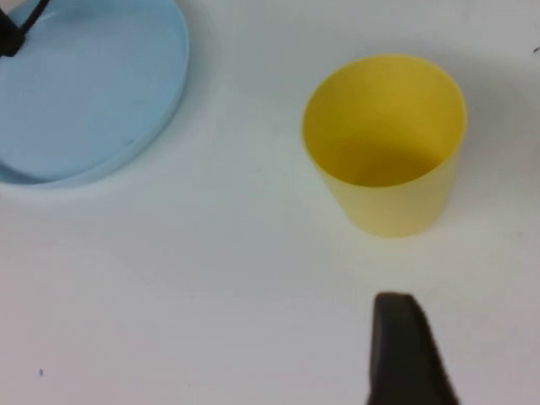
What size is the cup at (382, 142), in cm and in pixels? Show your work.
Actual size ≈ 7.8 cm
Endpoints: (303, 122), (457, 161)
Apparent size = √((457 − 303)² + (161 − 122)²) = 159 px
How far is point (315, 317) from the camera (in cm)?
35.5
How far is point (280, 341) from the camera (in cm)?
35.4
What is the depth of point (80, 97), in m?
0.470
